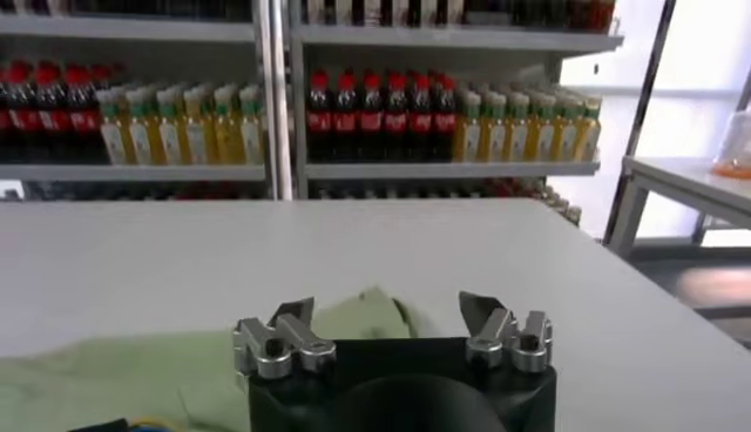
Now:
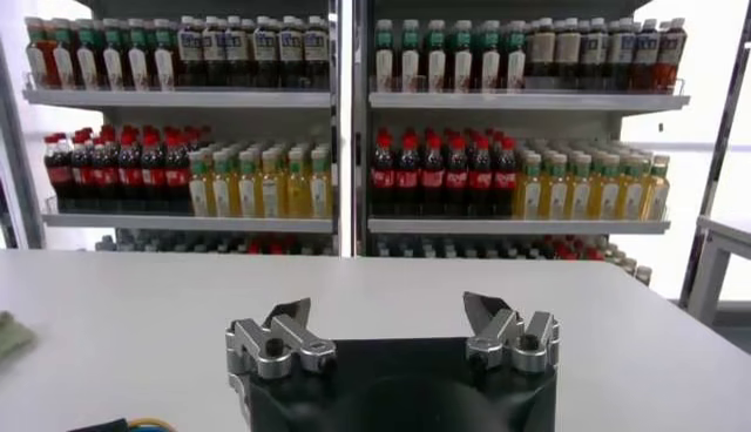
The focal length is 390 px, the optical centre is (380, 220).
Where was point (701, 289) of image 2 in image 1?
[622, 226]
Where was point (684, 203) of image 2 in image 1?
[612, 145]
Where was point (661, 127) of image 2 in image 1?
[596, 68]
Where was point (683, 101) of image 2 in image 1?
[617, 42]
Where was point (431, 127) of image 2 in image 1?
[370, 67]
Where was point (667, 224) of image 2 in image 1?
[597, 166]
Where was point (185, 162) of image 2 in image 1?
[94, 104]
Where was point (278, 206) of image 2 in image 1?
[207, 152]
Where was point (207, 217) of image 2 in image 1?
[126, 166]
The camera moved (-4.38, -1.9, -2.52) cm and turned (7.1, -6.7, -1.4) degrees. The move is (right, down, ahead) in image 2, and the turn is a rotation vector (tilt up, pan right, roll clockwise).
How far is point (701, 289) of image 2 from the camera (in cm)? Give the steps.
Same point in image 1: (622, 226)
Lens distortion: small
With the camera's turn undone = (622, 226) rotated by (-7.1, 6.7, 1.4) degrees = (693, 285)
Parallax in x = 693 − 701 = -8 px, too small to triangulate
Depth ≈ 98.4 cm
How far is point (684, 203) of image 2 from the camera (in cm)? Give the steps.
Same point in image 1: (612, 145)
Lens distortion: small
With the camera's turn undone = (612, 145) rotated by (-7.1, 6.7, 1.4) degrees = (676, 197)
Parallax in x = 676 − 684 = -8 px, too small to triangulate
Depth ≈ 164.2 cm
